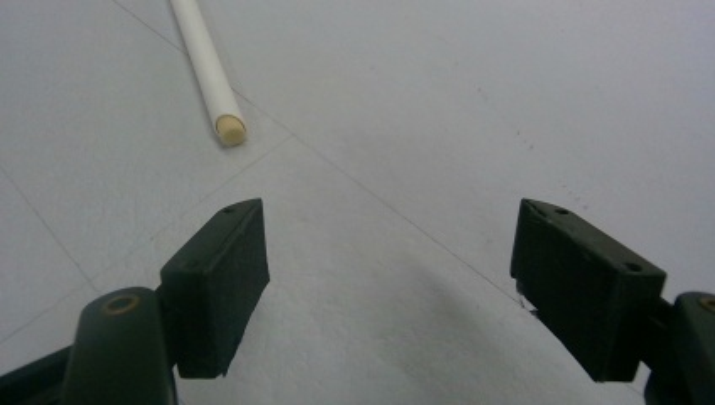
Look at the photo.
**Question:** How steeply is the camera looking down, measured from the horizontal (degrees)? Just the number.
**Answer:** 57

